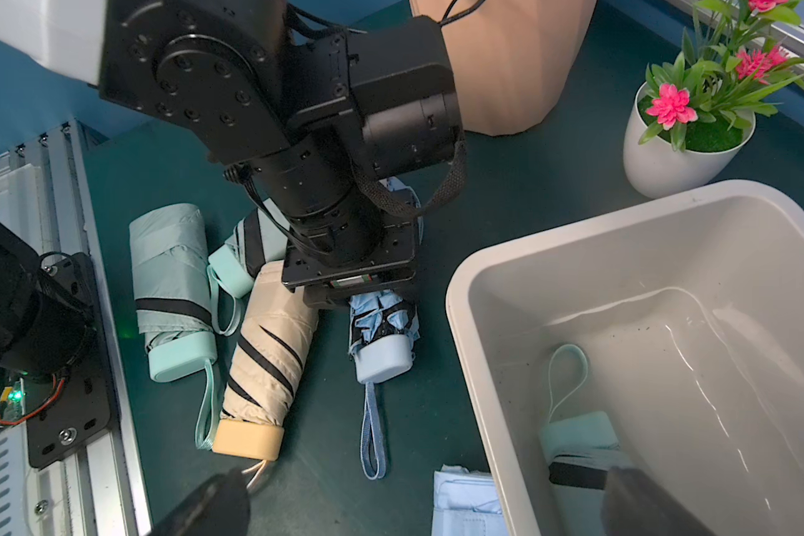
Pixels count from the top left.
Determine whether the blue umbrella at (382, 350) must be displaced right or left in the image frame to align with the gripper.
Right.
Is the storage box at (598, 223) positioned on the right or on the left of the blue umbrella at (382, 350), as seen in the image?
Right.
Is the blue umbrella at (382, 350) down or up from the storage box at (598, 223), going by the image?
Down.
